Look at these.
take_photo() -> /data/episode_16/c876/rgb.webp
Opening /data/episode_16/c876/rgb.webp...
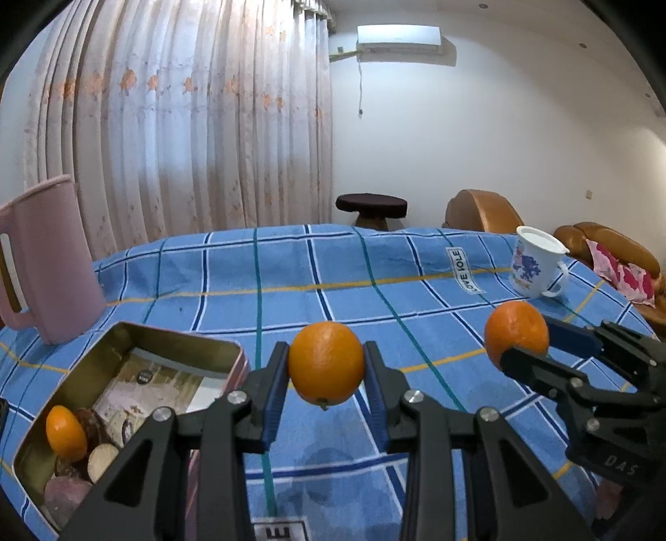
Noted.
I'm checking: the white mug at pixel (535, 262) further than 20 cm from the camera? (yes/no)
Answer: yes
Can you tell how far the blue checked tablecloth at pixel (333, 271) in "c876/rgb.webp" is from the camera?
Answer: 35 cm
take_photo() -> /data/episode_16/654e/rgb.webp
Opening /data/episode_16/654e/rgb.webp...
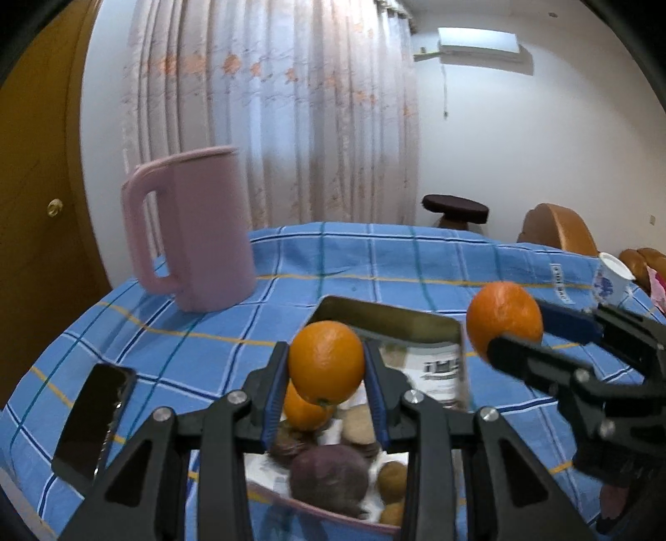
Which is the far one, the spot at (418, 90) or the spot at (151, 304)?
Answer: the spot at (418, 90)
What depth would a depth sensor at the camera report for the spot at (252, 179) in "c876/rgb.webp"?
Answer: 136 cm
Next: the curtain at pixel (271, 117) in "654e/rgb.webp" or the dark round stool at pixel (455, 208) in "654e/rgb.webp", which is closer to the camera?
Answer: the curtain
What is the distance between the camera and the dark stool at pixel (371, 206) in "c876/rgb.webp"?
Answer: 191 cm
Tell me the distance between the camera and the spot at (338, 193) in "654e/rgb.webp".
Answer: 137 cm
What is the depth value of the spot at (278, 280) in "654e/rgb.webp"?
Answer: 39 cm
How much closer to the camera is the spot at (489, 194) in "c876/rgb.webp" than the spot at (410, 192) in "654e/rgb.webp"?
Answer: 102 cm
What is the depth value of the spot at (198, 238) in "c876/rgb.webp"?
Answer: 35 cm
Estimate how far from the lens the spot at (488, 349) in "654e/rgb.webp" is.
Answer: 10 cm
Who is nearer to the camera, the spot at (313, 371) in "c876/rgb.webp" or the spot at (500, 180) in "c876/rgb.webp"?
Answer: the spot at (313, 371) in "c876/rgb.webp"
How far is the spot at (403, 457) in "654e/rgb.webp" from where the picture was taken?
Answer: 15 cm
